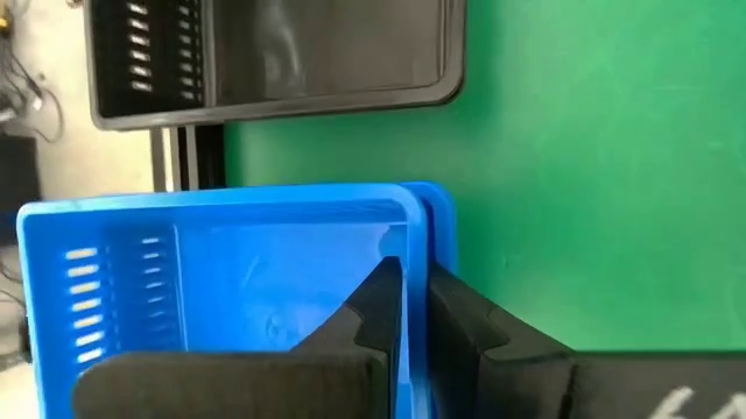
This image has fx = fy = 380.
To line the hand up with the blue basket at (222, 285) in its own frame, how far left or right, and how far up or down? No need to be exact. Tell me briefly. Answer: The gripper should go 0.09m left and 0.05m down.
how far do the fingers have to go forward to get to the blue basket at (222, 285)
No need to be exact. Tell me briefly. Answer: Around 0.07m forward.
